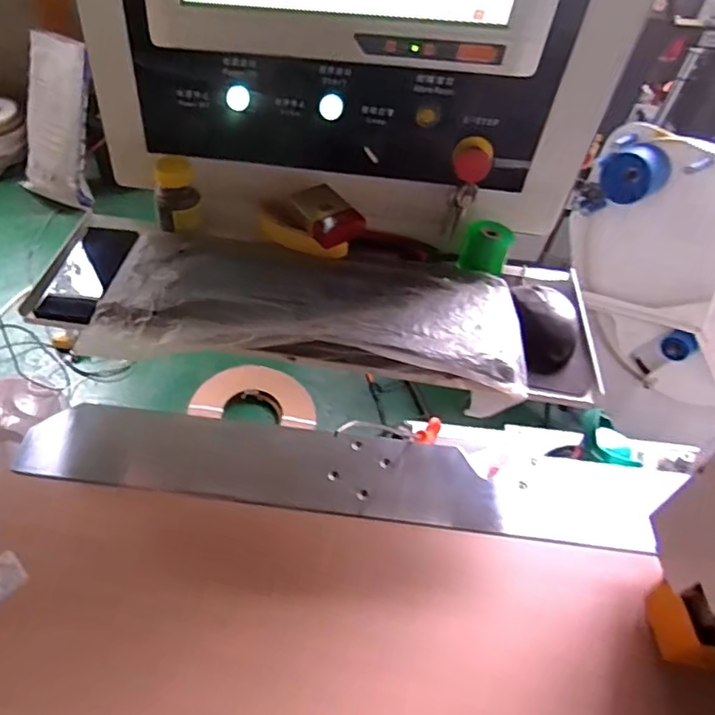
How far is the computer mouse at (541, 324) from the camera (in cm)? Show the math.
Endpoints: (532, 283), (552, 376)
Actual span ≈ 10.4 cm
Apparent span = √((552 - 532)² + (376 - 283)²) = 95 px
Focal length ≈ 570 px
Depth = focal length × actual span / apparent span = 570 × 10.4 / 95 = 62.4 cm
